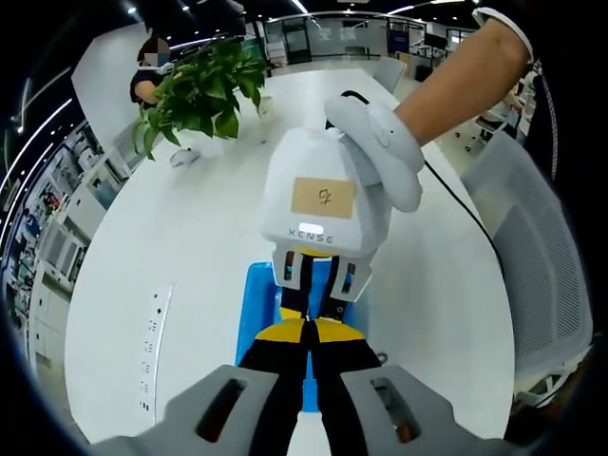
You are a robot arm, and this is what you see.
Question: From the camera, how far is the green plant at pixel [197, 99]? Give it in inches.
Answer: 13.0 inches

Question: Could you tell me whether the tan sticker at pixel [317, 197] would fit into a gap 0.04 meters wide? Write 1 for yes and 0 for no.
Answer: 1

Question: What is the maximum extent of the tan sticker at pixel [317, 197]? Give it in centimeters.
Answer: 2.6 centimeters

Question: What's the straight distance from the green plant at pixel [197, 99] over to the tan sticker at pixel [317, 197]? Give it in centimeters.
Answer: 45.2 centimeters

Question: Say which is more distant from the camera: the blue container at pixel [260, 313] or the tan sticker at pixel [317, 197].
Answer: the blue container

